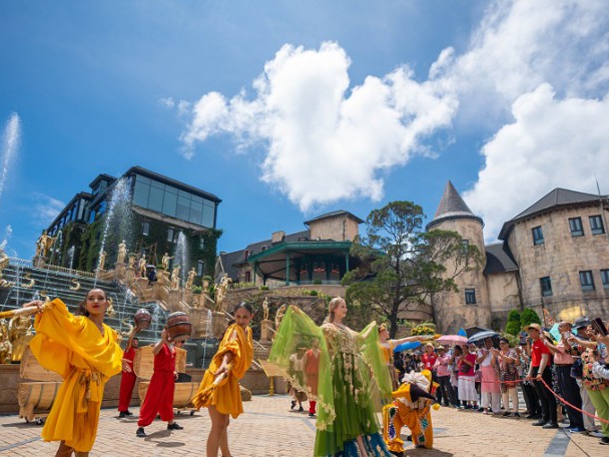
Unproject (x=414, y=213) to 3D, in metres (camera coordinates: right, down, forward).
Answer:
(8.38, -1.10, 30.34)

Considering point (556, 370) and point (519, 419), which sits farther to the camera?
point (519, 419)

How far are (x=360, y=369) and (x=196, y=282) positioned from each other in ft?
140

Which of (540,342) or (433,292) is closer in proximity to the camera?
(540,342)

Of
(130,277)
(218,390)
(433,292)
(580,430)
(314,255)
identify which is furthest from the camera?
(314,255)

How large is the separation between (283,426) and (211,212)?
142 ft

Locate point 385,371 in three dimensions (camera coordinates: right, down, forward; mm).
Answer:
(1023, 1815, 5037)

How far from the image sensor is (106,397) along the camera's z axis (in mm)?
9706

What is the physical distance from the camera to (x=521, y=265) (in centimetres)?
3707

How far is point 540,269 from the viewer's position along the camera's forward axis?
1391 inches

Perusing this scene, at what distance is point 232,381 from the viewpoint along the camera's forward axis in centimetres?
461

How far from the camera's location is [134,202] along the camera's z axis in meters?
42.5

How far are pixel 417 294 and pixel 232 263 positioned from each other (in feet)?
106

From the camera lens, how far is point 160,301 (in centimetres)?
2107

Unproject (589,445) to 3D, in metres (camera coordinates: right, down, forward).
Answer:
(4.50, 3.43, 6.26)

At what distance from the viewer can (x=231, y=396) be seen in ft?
14.8

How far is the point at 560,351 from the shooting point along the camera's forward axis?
25.6 feet

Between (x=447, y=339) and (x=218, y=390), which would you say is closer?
(x=218, y=390)

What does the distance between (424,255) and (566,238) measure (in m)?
14.2

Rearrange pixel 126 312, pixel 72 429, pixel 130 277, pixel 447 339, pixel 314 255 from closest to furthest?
1. pixel 72 429
2. pixel 447 339
3. pixel 126 312
4. pixel 130 277
5. pixel 314 255

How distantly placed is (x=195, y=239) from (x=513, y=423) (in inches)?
1656

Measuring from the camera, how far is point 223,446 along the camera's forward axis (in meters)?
4.47

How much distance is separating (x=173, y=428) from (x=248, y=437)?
1551 mm
